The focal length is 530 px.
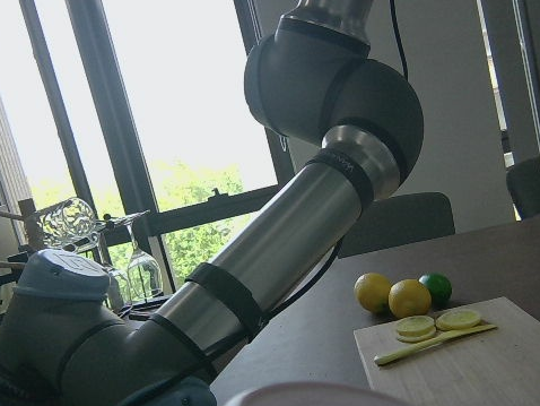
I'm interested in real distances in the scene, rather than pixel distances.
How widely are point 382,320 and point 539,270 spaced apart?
0.966 ft

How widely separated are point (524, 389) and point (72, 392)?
0.452 m

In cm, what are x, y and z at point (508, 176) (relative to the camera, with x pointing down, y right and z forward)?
(-9.2, 84.5, 186.0)

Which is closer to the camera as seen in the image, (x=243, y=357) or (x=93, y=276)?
(x=93, y=276)

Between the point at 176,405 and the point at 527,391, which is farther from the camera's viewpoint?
the point at 527,391

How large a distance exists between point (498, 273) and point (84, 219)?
751mm

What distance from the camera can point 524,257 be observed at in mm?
998

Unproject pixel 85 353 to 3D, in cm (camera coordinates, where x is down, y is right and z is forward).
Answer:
(12.6, -15.5, 43.9)

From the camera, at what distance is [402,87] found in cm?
55.9

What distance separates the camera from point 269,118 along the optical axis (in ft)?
2.084

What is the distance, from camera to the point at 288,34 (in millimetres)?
607

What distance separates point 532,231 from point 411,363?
2.108 feet

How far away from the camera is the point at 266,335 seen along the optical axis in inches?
36.90

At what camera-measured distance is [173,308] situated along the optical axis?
45.6cm

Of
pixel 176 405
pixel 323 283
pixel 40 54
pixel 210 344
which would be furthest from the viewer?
pixel 40 54

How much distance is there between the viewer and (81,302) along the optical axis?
0.475 meters

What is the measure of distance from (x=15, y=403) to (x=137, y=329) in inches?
5.61

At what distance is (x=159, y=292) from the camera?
131.9 centimetres

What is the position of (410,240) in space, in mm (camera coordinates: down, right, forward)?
(127, 479, 1784)

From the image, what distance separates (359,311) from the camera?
0.933 metres

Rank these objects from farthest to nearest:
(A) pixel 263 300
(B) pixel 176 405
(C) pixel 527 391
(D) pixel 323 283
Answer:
(D) pixel 323 283
(C) pixel 527 391
(A) pixel 263 300
(B) pixel 176 405

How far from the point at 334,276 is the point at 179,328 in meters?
0.789

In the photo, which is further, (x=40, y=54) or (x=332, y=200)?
(x=40, y=54)
